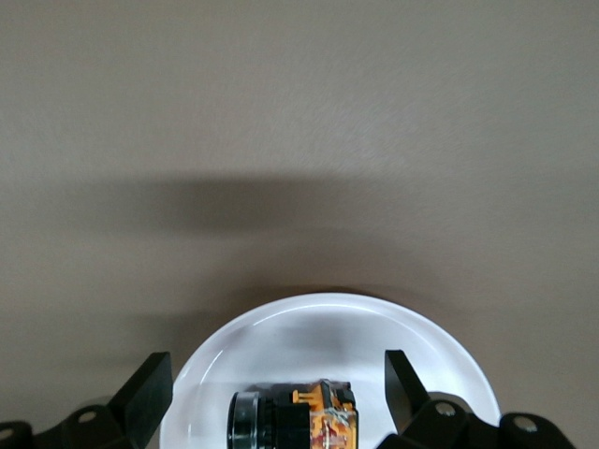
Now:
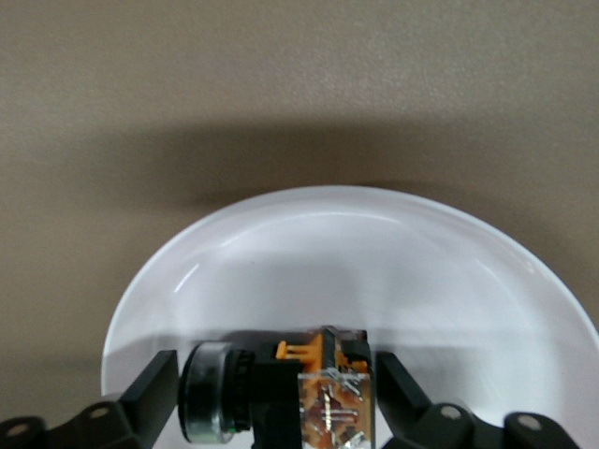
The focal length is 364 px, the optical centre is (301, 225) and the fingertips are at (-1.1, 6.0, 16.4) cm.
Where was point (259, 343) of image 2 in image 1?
[278, 392]
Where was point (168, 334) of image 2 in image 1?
[209, 385]
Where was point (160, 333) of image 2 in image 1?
[203, 384]
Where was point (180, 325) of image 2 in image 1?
[218, 379]
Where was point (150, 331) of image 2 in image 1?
[195, 384]
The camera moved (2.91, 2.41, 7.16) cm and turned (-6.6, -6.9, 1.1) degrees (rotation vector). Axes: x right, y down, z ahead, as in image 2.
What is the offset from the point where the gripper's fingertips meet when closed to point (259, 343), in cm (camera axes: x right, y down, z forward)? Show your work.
Same point in image 1: (278, 392)
Lens distortion: small
Without the rotation = (278, 392) rotated by (6.6, 6.9, -1.1) degrees = (325, 344)
Shift in x = 325 − 259 = 66 px
Pixels from centre = 325 − 301 = 24 px
Depth = (focal length × move right − pixels from centre × move ahead) / shift = (364 × 2.91 − 24 × 7.16) / 66 = (1059.24 − 171.84) / 66 = 887.4 / 66 = 13.4 cm
Right of the camera = (x − centre x) × depth / focal length = (259 − 301) × 13.4 / 364 = -1.5 cm
Down from the camera = (y − centre y) × depth / focal length = (343 − 225) × 13.4 / 364 = 4.3 cm
From the fingertips = (right, down, depth) − fingertips = (-1.5, 4.3, 13.4) − (-1.1, 6.0, 16.4) = (-0.4, -1.7, -3.0) cm
Would the fingertips close on that exact spot? no
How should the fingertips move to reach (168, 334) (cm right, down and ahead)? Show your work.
Same point in image 1: (209, 385)
Lens distortion: small
Without the rotation = (209, 385) rotated by (6.6, 6.9, -1.1) degrees = (260, 336)
Shift in x = 260 − 168 = 92 px
Pixels from centre = 260 − 301 = -41 px
Depth = (focal length × move right − pixels from centre × move ahead) / shift = (364 × 2.91 − (-41) × 7.16) / 92 = (1059.24 − (-293.56)) / 92 = 1352.8 / 92 = 14.7 cm
Right of the camera = (x − centre x) × depth / focal length = (168 − 301) × 14.7 / 364 = -5.4 cm
Down from the camera = (y − centre y) × depth / focal length = (334 − 225) × 14.7 / 364 = 4.4 cm
From the fingertips = (right, down, depth) − fingertips = (-5.4, 4.4, 14.7) − (-1.1, 6.0, 16.4) = (-4.3, -1.6, -1.7) cm
Would the fingertips close on that exact spot? maybe
